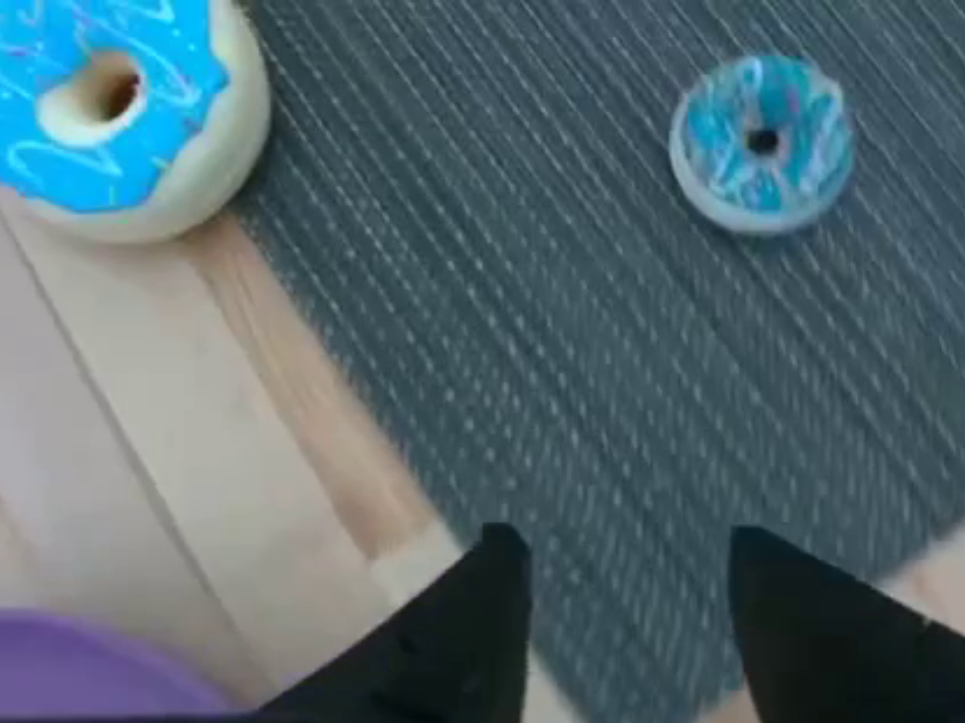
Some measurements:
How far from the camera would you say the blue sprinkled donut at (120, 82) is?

20.9 cm or so.

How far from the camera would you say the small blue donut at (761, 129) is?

20.0 cm or so.

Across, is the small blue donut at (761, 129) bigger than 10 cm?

No.

